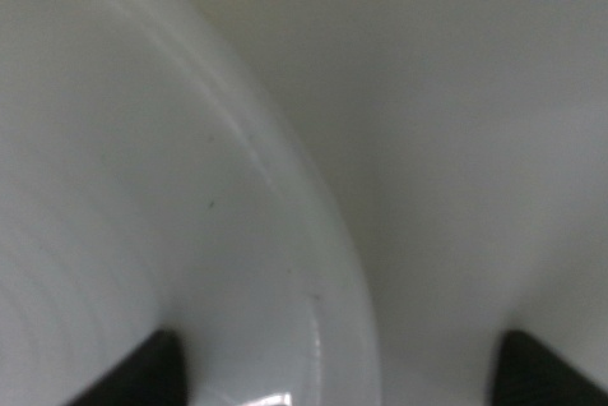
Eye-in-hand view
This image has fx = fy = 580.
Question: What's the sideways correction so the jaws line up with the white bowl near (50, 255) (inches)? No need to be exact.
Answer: left 2

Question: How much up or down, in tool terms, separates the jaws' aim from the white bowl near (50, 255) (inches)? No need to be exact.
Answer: up 1

